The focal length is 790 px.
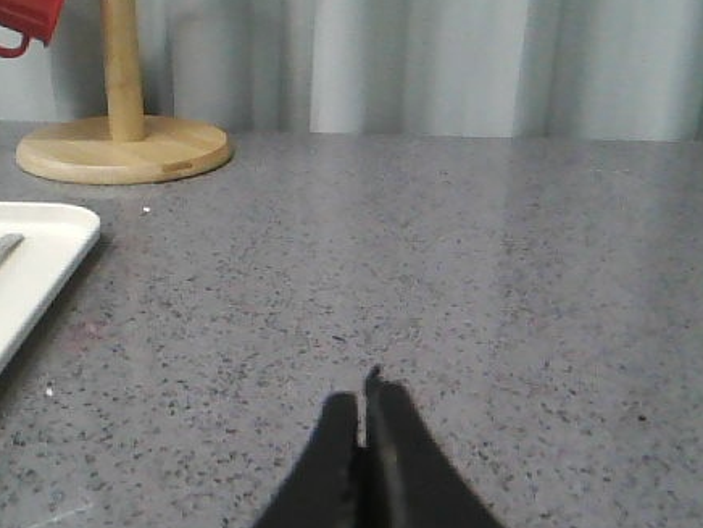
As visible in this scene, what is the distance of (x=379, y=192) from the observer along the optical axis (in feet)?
1.757

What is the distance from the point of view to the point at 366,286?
400mm

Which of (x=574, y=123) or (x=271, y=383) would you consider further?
(x=574, y=123)

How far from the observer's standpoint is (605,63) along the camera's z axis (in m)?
0.666

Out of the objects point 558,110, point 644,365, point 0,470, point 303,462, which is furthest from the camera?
point 558,110

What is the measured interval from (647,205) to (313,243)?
0.236m

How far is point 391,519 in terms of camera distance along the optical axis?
83 mm

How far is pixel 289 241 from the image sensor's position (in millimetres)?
449

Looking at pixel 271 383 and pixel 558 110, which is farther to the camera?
pixel 558 110

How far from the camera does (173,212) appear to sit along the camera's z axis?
0.486 m

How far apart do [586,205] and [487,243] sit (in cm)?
10.6

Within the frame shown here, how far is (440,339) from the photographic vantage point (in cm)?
35.3

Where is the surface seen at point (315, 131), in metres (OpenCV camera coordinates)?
(-0.031, -0.114, 0.678)

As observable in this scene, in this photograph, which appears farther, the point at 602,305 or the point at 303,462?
the point at 602,305

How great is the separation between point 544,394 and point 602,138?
43.4 cm

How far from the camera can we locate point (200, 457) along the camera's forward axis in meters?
0.271

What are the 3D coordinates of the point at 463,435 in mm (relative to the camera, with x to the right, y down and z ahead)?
(40, 61, 290)

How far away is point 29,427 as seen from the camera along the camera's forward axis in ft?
0.933

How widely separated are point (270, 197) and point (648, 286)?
0.238m

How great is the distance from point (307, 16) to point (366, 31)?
5.0cm

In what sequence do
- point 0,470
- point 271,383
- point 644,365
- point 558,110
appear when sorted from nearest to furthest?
point 0,470 → point 271,383 → point 644,365 → point 558,110

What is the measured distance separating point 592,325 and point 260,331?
0.153 metres

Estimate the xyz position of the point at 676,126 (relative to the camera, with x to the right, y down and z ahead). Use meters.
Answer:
(0.281, -0.119, 0.685)
